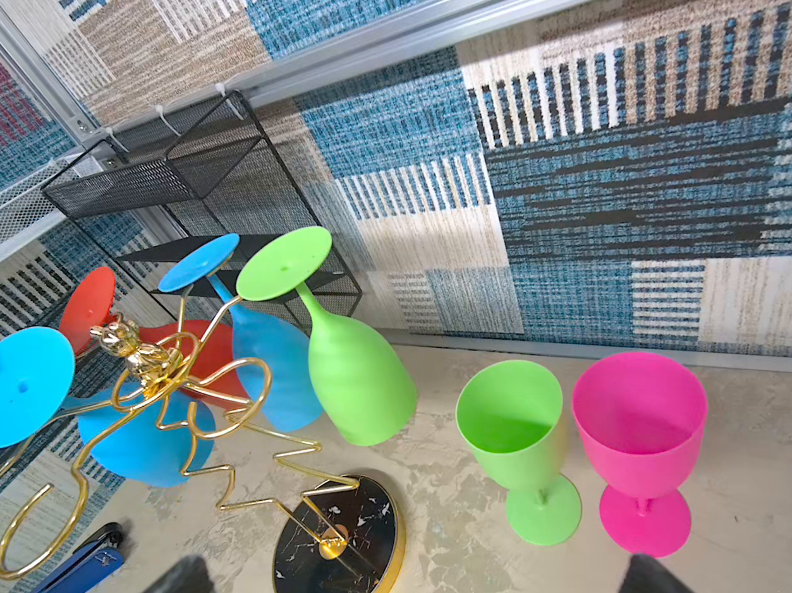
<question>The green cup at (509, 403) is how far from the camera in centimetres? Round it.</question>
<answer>That's 38 centimetres.</answer>
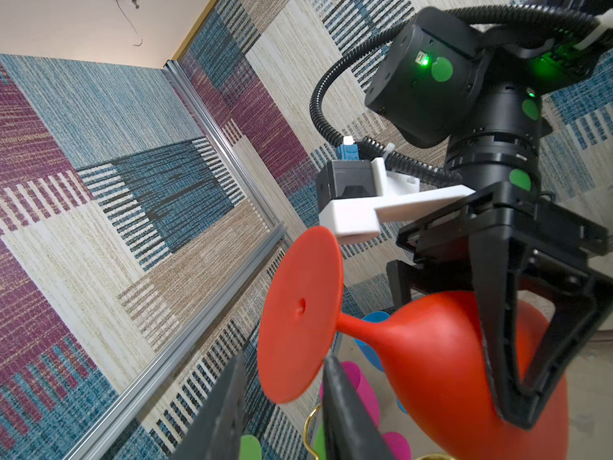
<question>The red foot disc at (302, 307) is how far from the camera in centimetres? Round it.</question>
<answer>That's 13 centimetres.</answer>
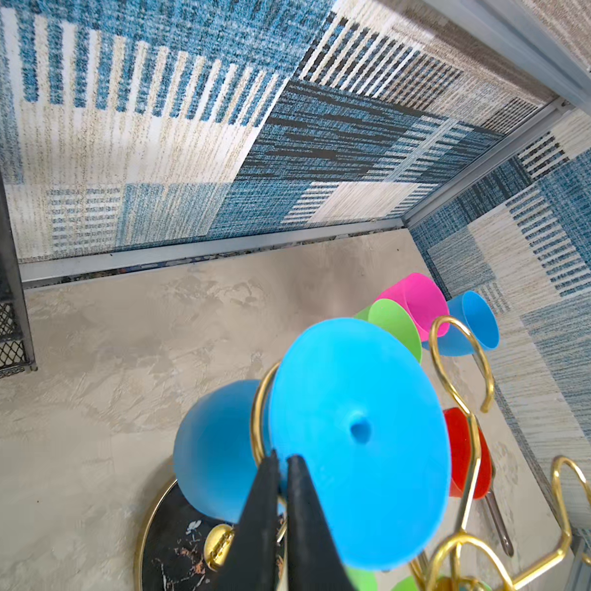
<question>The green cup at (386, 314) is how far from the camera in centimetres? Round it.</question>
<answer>That's 40 centimetres.</answer>
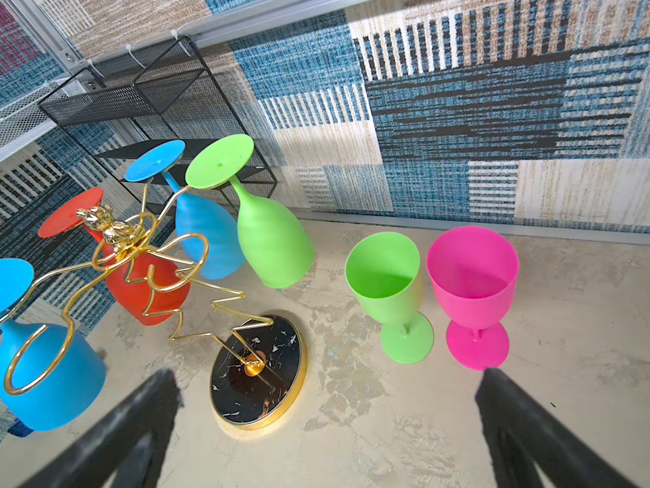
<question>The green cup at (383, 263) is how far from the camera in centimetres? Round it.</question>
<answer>That's 39 centimetres.</answer>
